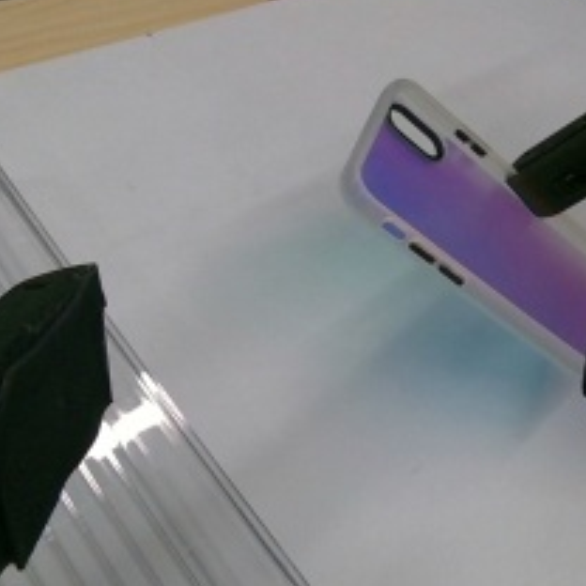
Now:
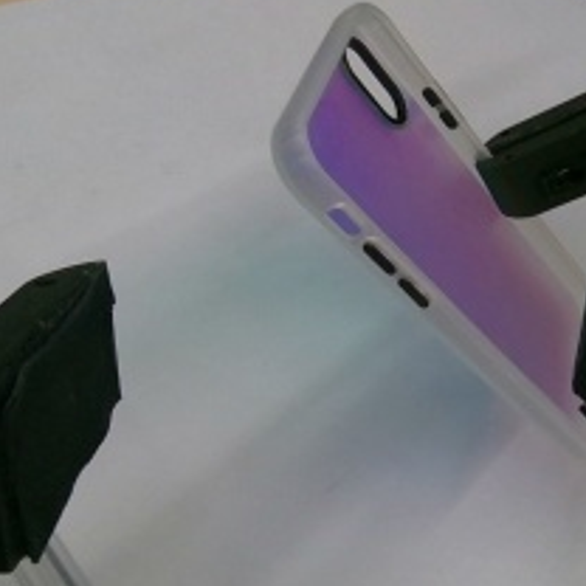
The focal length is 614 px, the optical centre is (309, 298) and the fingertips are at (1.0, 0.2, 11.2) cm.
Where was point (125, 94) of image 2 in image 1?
[214, 121]
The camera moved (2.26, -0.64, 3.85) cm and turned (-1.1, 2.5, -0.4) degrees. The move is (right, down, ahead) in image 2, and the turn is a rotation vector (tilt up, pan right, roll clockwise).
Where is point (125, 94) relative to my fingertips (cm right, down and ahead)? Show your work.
Same point in image 1: (214, 121)
Lens distortion: small
With the camera's turn undone = (214, 121) rotated by (1.1, -2.5, 0.4) degrees = (187, 106)
Shift in x = 187 − 125 = 62 px
Pixels from centre = 187 − 309 = -122 px
Depth = (focal length × move right − pixels from centre × move ahead) ÷ shift = (614 × 2.26 − (-122) × 3.85) ÷ 62 = (1387.64 − (-469.7)) ÷ 62 = 1857.34 ÷ 62 = 30.0 cm
Right of the camera = (x − centre x) × depth ÷ focal length = (125 − 309) × 30.0 ÷ 614 = -9.0 cm
Down from the camera = (y − centre y) × depth ÷ focal length = (94 − 298) × 30.0 ÷ 614 = -10.0 cm
From the fingertips = (right, down, depth) − fingertips = (-9.0, -10.0, 30.0) − (1.0, 0.2, 11.2) = (-10.0, -10.2, 18.8) cm
Would closing now pinch that exact spot? no
